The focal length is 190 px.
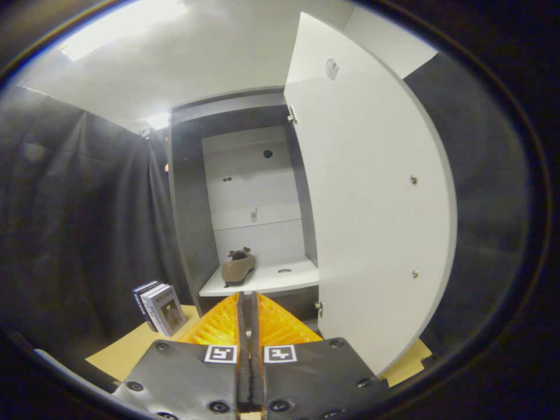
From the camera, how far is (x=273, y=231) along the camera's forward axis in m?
0.73

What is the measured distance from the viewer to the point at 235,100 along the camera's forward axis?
46.6cm

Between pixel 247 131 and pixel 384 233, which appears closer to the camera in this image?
pixel 384 233

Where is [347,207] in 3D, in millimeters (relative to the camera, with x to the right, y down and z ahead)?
(108, -4, 290)

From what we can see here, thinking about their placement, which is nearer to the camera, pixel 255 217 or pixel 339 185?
pixel 339 185

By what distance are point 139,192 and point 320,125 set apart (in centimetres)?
107.8

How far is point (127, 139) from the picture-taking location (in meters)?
0.81

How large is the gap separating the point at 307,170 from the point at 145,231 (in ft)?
3.21

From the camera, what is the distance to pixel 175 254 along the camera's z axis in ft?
3.15

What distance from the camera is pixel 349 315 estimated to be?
0.29 metres

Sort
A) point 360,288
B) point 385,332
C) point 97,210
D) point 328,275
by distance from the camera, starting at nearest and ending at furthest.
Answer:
1. point 385,332
2. point 360,288
3. point 328,275
4. point 97,210

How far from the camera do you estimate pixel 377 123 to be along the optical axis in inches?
6.63

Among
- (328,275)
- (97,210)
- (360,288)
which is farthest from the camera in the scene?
(97,210)

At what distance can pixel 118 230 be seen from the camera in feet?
2.27

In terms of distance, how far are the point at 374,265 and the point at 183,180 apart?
1.685ft

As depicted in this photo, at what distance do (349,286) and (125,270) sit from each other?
0.97 m

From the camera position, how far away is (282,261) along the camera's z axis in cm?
67.8

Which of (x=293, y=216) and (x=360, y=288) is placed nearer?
(x=360, y=288)

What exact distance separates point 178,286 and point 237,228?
2.179 feet

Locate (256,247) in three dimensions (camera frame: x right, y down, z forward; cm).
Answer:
(-8.9, 16.7, 72.4)

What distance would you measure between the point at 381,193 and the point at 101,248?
39.82 inches

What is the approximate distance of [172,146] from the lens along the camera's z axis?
0.43m

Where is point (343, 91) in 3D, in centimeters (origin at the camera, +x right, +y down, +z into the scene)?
(9.4, -18.2, 19.9)
